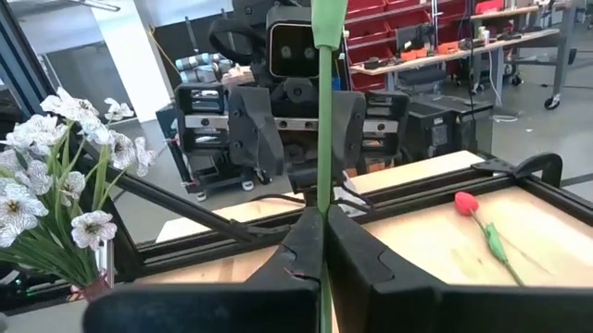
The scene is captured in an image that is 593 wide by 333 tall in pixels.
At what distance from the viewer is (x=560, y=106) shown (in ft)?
9.470

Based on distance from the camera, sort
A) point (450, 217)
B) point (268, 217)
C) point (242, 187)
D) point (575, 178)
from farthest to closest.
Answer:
point (242, 187)
point (575, 178)
point (268, 217)
point (450, 217)

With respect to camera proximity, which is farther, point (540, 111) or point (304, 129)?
point (540, 111)

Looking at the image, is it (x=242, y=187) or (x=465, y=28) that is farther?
(x=465, y=28)

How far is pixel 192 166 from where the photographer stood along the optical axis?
2.659 m

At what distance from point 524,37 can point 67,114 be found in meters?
3.614

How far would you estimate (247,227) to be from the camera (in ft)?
1.750

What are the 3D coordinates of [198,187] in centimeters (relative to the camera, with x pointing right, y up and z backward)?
(-87.2, -17.1, -264.5)

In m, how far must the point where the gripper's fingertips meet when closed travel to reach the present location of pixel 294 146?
0.138

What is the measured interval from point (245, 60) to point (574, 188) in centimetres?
227.9

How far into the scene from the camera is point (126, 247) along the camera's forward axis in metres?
0.511

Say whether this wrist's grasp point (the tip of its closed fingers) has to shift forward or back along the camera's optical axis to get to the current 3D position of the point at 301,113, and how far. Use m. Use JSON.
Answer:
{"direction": "forward", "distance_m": 0.119}

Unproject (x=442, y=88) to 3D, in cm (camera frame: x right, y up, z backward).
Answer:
(184.4, 101.5, -378.6)

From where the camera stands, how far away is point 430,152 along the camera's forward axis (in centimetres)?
203.0

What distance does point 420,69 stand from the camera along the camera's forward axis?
3349mm

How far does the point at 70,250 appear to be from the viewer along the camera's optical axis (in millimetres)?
279

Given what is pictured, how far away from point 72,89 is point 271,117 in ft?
16.954

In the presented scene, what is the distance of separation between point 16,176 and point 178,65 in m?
2.344

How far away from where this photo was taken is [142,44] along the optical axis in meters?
4.034

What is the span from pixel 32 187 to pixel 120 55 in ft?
15.327

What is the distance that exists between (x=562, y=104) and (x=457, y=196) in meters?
3.417

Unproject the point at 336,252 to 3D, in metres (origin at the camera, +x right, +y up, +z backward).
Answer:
(0.011, -0.023, -0.082)

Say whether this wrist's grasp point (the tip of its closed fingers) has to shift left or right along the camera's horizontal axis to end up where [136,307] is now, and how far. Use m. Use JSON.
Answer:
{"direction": "left", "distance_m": 0.029}

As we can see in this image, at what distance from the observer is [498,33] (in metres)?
3.078

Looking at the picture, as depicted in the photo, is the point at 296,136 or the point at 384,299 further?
the point at 296,136

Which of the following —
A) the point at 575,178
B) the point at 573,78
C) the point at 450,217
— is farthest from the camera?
the point at 573,78

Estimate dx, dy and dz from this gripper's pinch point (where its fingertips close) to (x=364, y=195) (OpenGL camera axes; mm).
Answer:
(123, -36, -485)
